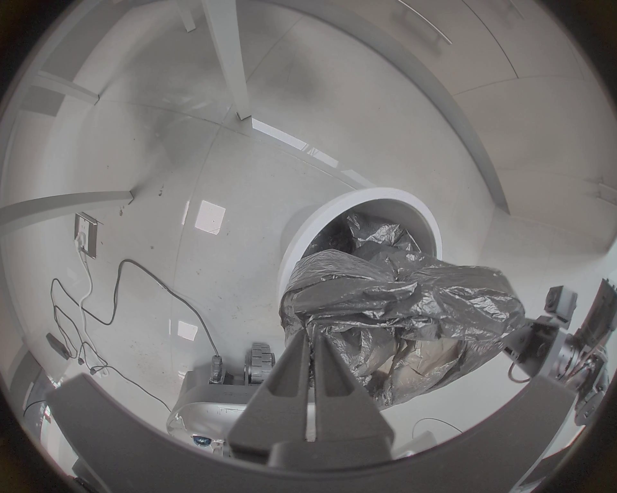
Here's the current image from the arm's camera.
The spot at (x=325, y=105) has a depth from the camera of 0.323 metres.
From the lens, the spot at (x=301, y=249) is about 0.144 metres away.
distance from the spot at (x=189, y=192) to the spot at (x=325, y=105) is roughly 0.370 metres
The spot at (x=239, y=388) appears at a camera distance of 0.280 metres.
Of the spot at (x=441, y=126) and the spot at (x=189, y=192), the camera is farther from the spot at (x=441, y=126).
